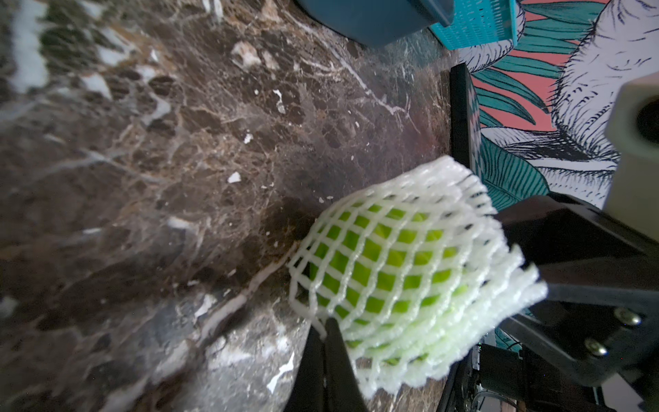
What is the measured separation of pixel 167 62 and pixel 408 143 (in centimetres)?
24.4

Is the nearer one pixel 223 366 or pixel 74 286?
pixel 74 286

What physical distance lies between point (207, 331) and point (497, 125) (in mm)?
728

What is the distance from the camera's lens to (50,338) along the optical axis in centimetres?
6.3

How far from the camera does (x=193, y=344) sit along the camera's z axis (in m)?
0.088

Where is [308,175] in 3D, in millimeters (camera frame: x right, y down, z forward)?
(-9, -14, 142)

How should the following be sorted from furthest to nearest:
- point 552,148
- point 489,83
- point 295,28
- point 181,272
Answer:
point 489,83, point 552,148, point 295,28, point 181,272

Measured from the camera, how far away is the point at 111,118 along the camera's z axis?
0.075 meters

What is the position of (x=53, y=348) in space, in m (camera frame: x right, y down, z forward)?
(-0.074, 0.038, 0.063)

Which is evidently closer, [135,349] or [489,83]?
[135,349]

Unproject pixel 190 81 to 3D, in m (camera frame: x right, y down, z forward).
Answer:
(-0.054, -0.045, 0.095)

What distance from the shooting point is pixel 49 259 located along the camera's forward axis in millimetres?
63

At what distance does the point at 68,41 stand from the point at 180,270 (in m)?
0.075

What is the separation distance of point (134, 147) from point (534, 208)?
0.639 feet

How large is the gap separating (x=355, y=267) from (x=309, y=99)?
10.3 centimetres

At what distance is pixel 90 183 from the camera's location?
71 mm

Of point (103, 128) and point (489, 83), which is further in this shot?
point (489, 83)

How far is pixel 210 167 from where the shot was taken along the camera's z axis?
0.098 metres

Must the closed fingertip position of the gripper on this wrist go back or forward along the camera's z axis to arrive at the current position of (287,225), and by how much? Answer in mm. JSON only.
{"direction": "forward", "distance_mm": 32}

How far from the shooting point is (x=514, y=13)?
0.993 ft

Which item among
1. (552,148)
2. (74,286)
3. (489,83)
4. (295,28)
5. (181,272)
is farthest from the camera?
(489,83)

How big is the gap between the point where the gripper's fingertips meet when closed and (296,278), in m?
0.027

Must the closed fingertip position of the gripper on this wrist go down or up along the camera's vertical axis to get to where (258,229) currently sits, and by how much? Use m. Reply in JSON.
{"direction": "up", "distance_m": 0.037}

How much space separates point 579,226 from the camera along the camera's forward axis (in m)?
0.120

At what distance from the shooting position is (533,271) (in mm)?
93

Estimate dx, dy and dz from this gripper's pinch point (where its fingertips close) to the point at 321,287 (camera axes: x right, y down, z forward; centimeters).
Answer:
(-0.1, -1.4, 0.7)

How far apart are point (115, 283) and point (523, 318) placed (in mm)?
165
